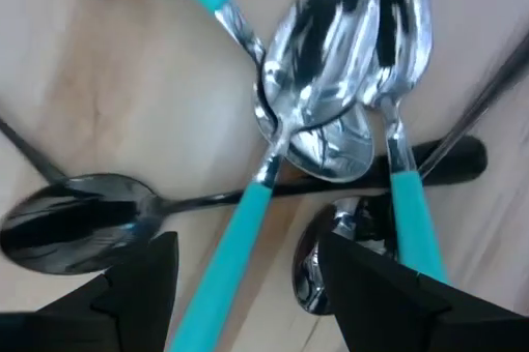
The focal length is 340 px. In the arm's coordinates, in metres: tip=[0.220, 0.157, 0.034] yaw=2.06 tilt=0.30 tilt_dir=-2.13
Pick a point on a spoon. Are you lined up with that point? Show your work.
Spoon: at (310, 90)
Spot straight below the gripper: (255, 222)
Error right in the picture ≈ 0.022 m
Error up in the picture ≈ 0.055 m
Picture right, in the arm's axes = (cos(yaw), sin(yaw)) = (cos(2.06), sin(2.06)) = (-0.470, 0.883)
Picture up, in the arm's axes = (-sin(yaw), cos(yaw)) = (-0.883, -0.470)
Move = error right × picture right + error up × picture up = 0.022 × (-0.470, 0.883) + 0.055 × (-0.883, -0.470) = (-0.059, -0.006) m
Target = tip + move = (0.220, 0.157) + (-0.059, -0.006) = (0.161, 0.151) m
Length of the move = √((-0.059)² + (-0.006)²) = 0.059 m
Lined up (within 0.02 m)? 0.059 ≥ 0.02, so no
